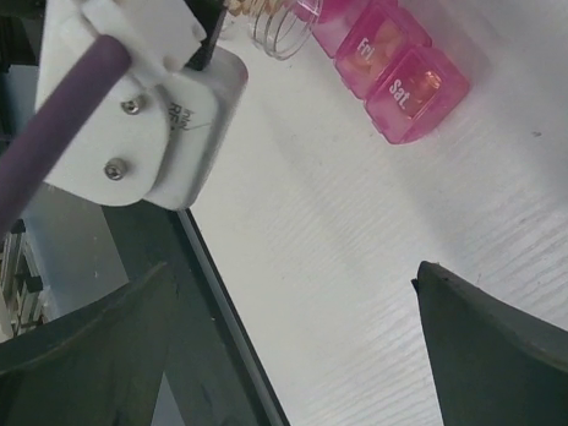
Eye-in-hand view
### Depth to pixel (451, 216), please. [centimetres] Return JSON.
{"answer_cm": 22.0}

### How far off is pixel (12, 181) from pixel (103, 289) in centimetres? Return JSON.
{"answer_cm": 55.9}

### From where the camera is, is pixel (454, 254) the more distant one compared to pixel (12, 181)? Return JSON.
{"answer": true}

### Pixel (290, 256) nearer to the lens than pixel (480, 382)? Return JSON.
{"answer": false}

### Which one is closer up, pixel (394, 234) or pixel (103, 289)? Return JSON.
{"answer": "pixel (394, 234)"}

